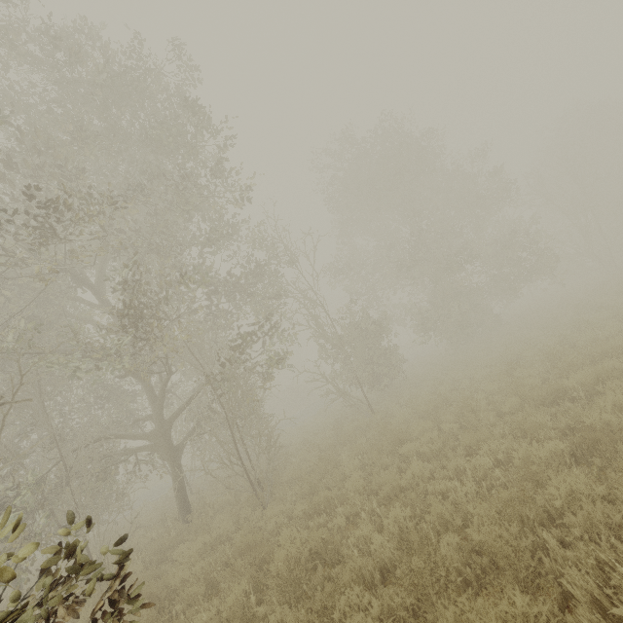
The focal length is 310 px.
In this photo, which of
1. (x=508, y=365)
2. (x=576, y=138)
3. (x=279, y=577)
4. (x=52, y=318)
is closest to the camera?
(x=279, y=577)

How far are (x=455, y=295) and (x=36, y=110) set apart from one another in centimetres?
2311

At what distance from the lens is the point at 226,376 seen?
10789 mm

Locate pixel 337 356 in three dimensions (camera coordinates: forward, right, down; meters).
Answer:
(18.31, 1.52, 2.66)

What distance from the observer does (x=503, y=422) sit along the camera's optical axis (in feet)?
25.7

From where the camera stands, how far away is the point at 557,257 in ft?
62.7

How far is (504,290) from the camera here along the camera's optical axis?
21125mm

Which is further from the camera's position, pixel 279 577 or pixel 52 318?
pixel 52 318

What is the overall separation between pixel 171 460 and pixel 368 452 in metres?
7.36

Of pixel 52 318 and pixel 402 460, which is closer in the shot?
pixel 402 460

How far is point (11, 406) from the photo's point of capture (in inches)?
219

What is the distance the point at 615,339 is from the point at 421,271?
13.2m

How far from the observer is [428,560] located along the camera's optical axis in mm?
4230

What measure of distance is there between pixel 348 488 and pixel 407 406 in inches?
253

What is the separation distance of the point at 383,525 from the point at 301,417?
2061cm

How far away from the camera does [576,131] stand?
34.6 m

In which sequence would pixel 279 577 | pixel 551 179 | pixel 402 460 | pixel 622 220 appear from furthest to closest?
1. pixel 551 179
2. pixel 622 220
3. pixel 402 460
4. pixel 279 577

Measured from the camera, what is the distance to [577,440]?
4926 mm

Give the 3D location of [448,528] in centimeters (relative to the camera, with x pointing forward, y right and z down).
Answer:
(518, 228, 360)

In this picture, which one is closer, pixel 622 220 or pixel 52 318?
pixel 52 318

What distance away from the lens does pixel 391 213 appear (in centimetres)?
2622

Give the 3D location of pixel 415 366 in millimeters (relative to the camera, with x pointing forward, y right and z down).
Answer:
(22719, 7561, 4011)

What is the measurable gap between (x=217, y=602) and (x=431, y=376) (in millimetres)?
13384
